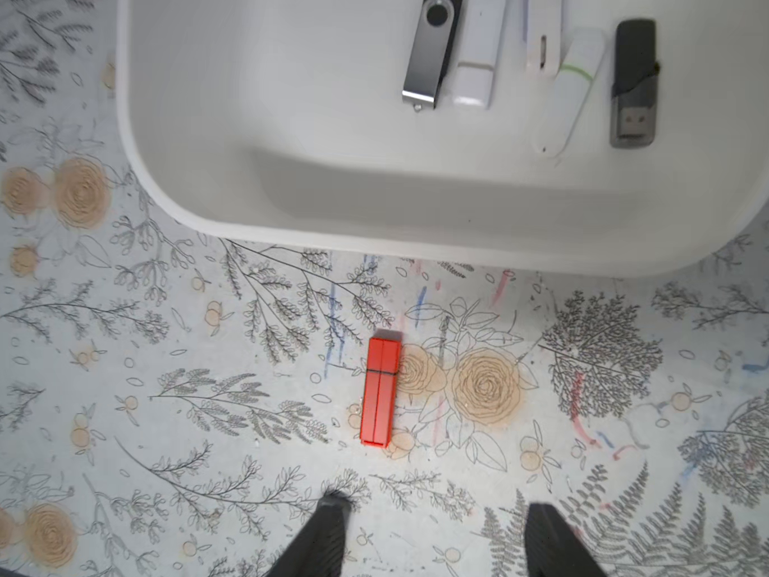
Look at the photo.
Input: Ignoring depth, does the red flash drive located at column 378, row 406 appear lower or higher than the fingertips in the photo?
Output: higher
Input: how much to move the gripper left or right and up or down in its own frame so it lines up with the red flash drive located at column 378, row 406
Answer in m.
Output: 0.032m left, 0.047m down
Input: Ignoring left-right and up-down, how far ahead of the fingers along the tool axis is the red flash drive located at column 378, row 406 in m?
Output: ~0.098m
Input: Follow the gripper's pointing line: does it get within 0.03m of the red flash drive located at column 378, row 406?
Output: no
